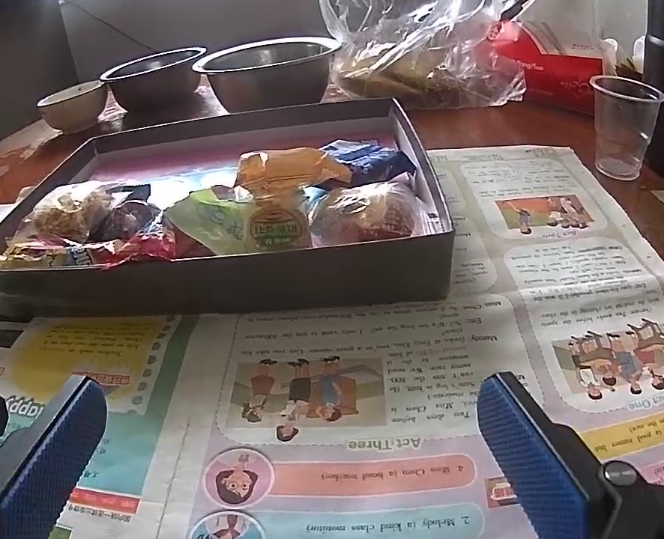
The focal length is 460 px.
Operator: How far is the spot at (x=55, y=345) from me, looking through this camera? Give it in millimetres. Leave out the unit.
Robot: 226
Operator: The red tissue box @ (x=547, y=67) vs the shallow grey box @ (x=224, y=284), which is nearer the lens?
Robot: shallow grey box
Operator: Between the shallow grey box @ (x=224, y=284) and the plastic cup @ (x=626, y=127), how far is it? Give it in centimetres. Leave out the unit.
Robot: 31.8
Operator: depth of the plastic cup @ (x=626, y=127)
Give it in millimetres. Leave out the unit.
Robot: 297
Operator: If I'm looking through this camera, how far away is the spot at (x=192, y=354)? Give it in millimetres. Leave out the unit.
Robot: 220
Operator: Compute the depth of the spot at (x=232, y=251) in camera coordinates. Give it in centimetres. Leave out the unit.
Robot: 23.1
